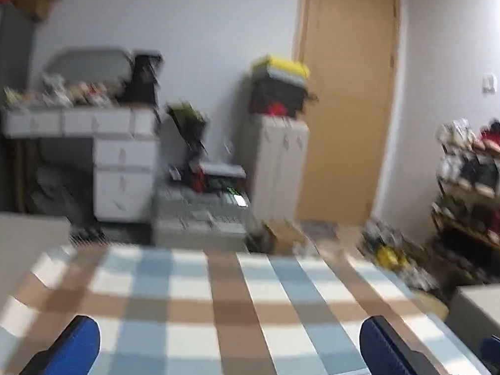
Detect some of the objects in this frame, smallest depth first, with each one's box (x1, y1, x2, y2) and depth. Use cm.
- shoe: [474, 161, 499, 198], 106.5 cm
- shoe: [457, 157, 481, 191], 115.5 cm
- shoe: [469, 205, 495, 234], 116.9 cm
- shoe: [437, 154, 456, 181], 135.6 cm
- cardboard box: [262, 221, 307, 255], 148.2 cm
- white cabinet: [240, 115, 309, 222], 159.7 cm
- white cabinet: [94, 169, 154, 223], 161.8 cm

